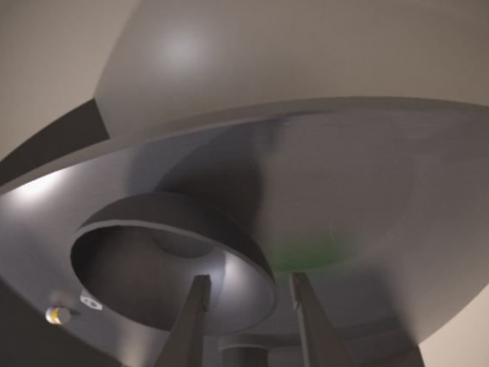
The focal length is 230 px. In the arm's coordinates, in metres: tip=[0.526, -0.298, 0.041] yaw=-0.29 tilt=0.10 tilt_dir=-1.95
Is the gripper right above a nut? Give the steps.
Nut: at (91, 304)
Spot straight below the gripper: (249, 254)
Error right in the picture ≈ -0.223 m
Error up in the picture ≈ -0.170 m
Picture right, in the arm's axes = (cos(yaw), sin(yaw)) = (cos(-0.29), sin(-0.29)) = (0.958, -0.286)
Picture up, in the arm's axes = (-sin(yaw), cos(yaw)) = (0.286, 0.958)
Move = error right · picture right + error up · picture up = -0.223 · (0.958, -0.286) + (-0.170) · (0.286, 0.958) = (-0.262, -0.099) m
New position = tip + move = (0.526, -0.298) + (-0.262, -0.099) = (0.264, -0.397) m
Distance to move = √((-0.262)² + (-0.099)²) = 0.280 m
Lined up (within 0.02 m)? 0.280 ≥ 0.02, so no
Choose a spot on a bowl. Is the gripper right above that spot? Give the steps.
Bowl: at (169, 263)
Spot straight below the gripper: (249, 254)
Error right in the picture ≈ -0.071 m
Error up in the picture ≈ -0.069 m
Picture right, in the arm's axes = (cos(yaw), sin(yaw)) = (cos(-0.29), sin(-0.29)) = (0.958, -0.286)
Picture up, in the arm's axes = (-sin(yaw), cos(yaw)) = (0.286, 0.958)
Move = error right · picture right + error up · picture up = -0.071 · (0.958, -0.286) + (-0.069) · (0.286, 0.958) = (-0.088, -0.046) m
New position = tip + move = (0.526, -0.298) + (-0.088, -0.046) = (0.438, -0.344) m
Distance to move = √((-0.088)² + (-0.046)²) = 0.099 m
Lined up (within 0.02 m)? 0.099 ≥ 0.02, so no
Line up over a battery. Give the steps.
Battery: at (58, 315)
Spot straight below the gripper: (249, 254)
Error right in the picture ≈ -0.362 m
Error up in the picture ≈ -0.249 m
Picture right, in the arm's axes = (cos(yaw), sin(yaw)) = (cos(-0.29), sin(-0.29)) = (0.958, -0.286)
Picture up, in the arm's axes = (-sin(yaw), cos(yaw)) = (0.286, 0.958)
Move = error right · picture right + error up · picture up = -0.362 · (0.958, -0.286) + (-0.249) · (0.286, 0.958) = (-0.418, -0.135) m
New position = tip + move = (0.526, -0.298) + (-0.418, -0.135) = (0.108, -0.433) m
Distance to move = √((-0.418)² + (-0.135)²) = 0.439 m
Lined up already (within 0.02 m)? 0.439 ≥ 0.02, so no
